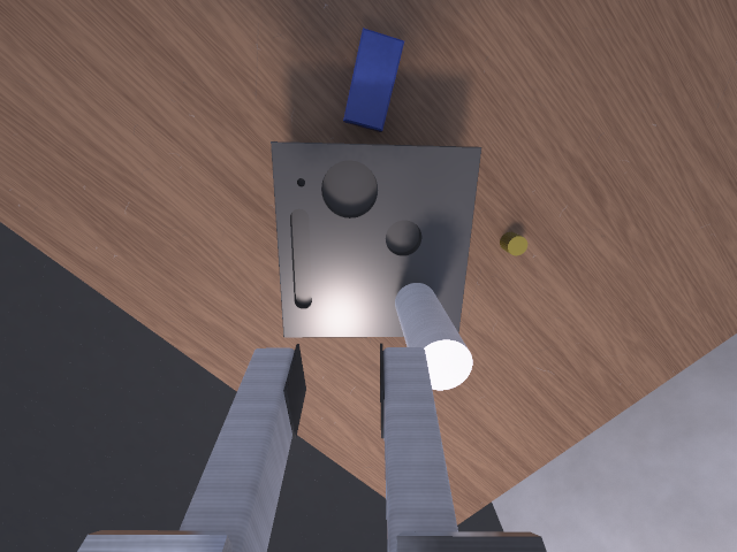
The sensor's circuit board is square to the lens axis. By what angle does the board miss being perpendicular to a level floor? 70 degrees
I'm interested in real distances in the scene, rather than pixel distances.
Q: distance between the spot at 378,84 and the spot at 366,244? 4 in
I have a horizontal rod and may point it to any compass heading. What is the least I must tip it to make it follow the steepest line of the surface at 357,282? 0 degrees
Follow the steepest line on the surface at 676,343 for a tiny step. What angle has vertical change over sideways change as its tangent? 0 degrees
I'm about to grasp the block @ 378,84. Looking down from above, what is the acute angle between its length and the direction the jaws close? 75 degrees
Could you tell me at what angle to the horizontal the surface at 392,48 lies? 0 degrees
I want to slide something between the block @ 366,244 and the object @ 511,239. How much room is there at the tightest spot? 2 in
